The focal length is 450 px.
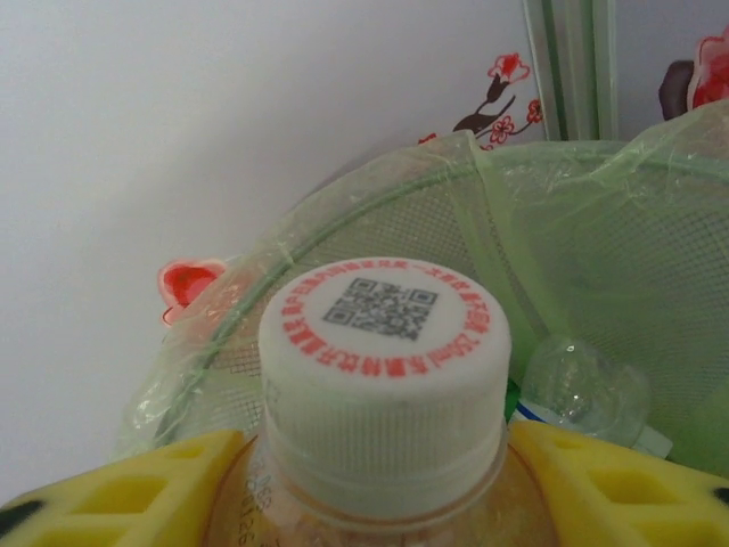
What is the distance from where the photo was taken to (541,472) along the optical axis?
7.4 cm

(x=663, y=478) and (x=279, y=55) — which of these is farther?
(x=279, y=55)

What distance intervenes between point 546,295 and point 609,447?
0.548 ft

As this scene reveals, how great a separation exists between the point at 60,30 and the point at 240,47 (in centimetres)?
7.3

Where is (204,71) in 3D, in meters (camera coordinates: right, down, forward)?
(-0.078, -0.097, 0.210)

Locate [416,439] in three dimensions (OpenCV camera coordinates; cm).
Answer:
(0.7, 2.3, 6.1)

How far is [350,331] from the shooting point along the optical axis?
6.9cm

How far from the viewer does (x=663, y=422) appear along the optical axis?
25.4 cm

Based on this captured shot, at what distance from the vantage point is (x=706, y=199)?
14.9 cm

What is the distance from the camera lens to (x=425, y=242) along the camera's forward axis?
224mm

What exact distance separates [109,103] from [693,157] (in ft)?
0.78

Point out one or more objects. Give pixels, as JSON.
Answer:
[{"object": "clear bottle", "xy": [581, 388]}]

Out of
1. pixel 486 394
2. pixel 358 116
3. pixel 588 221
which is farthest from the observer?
pixel 358 116

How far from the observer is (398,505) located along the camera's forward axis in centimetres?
6.5

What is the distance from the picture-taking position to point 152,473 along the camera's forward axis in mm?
71

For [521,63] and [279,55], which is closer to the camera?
[279,55]

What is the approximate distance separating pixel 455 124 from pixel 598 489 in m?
0.26

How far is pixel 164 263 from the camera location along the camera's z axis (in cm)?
25.9
